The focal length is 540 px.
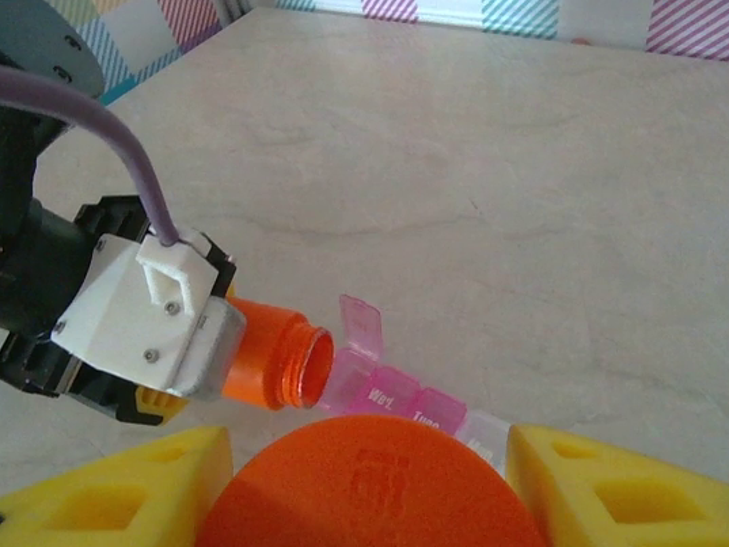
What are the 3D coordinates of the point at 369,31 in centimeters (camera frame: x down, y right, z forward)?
(-30.1, 0.7, 65.3)

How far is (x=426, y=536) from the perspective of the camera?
69mm

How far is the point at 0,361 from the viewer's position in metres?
0.255

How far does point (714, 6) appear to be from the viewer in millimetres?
452

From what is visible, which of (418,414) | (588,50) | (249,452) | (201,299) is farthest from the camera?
(588,50)

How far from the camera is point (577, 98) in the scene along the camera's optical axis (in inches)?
18.77

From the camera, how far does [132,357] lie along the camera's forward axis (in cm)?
20.6

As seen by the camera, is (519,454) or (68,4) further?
(68,4)

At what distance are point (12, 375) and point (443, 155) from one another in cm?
35.2

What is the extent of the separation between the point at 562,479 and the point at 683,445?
0.248 metres

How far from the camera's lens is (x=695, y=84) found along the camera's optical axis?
45.5cm

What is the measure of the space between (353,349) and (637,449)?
16.2cm

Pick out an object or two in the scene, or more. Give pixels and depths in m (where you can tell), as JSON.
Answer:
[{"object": "slim pink see-through container", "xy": [416, 397]}, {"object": "orange cap", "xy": [372, 483], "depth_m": 0.073}, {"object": "bright orange vial", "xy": [266, 356], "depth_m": 0.243}]

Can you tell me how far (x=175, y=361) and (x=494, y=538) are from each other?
162 millimetres

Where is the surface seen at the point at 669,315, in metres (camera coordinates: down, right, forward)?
(0.025, 0.181, 0.320)

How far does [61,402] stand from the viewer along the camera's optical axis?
1.203ft

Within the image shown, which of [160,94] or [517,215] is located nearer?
[517,215]

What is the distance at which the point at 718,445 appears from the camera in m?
0.268
